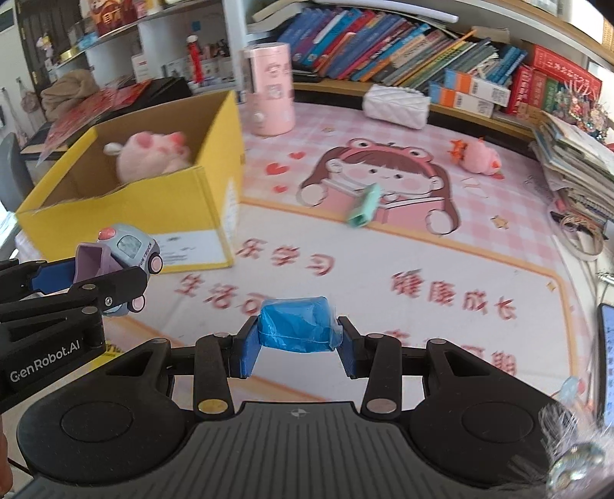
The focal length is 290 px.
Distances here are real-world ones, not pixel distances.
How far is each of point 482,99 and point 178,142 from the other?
579mm

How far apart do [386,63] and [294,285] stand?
1.880 ft

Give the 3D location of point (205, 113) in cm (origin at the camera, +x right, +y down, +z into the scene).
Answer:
(-12.8, -19.7, 35.0)

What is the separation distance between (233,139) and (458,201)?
0.30 m

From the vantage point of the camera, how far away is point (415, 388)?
184mm

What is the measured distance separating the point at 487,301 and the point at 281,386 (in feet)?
0.69

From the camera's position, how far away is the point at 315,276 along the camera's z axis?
271 millimetres

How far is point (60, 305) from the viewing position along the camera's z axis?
0.313ft

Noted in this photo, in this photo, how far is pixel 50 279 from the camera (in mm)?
134

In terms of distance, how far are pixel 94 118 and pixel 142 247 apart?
71.9 cm

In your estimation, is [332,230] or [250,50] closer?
[332,230]

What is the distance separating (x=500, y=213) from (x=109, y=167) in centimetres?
60.6

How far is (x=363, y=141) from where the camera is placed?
17.77 inches

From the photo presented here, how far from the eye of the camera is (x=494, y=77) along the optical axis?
0.42 m

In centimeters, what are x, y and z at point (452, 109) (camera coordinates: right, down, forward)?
(32.8, -30.8, 48.2)

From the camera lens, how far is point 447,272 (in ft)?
0.87

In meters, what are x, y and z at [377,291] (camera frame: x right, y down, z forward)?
(0.074, 0.033, 0.256)

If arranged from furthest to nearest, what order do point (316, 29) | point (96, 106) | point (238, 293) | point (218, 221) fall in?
point (96, 106) → point (316, 29) → point (238, 293) → point (218, 221)

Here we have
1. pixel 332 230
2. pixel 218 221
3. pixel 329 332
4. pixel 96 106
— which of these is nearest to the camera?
pixel 329 332

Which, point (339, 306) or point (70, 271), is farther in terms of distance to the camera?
point (339, 306)

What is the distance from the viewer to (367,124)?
49.5cm

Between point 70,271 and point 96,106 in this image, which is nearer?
point 70,271

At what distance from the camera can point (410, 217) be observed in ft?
1.05
